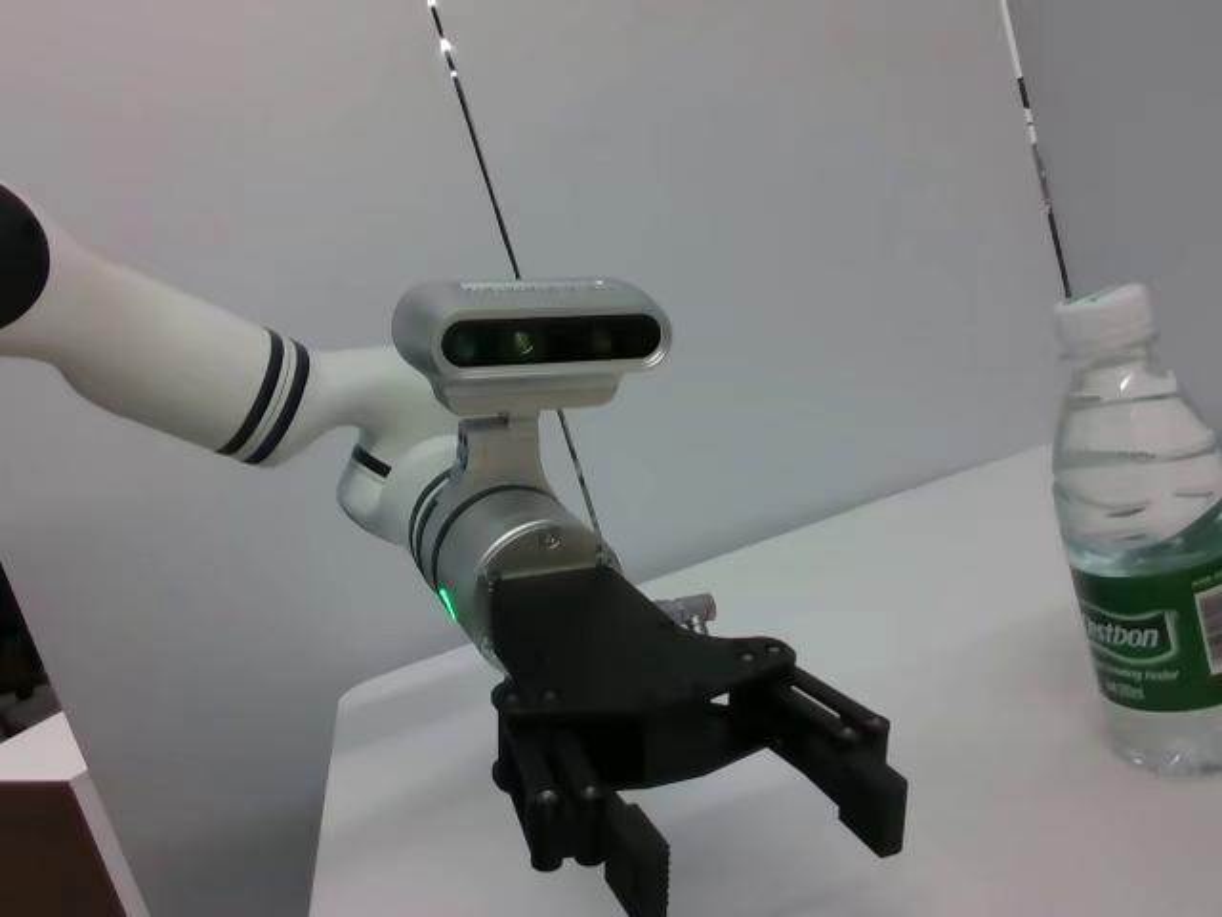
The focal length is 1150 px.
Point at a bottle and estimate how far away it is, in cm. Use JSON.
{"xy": [1146, 554], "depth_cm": 40.7}
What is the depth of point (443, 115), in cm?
81.8
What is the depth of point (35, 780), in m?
1.441
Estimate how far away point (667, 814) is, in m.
0.515
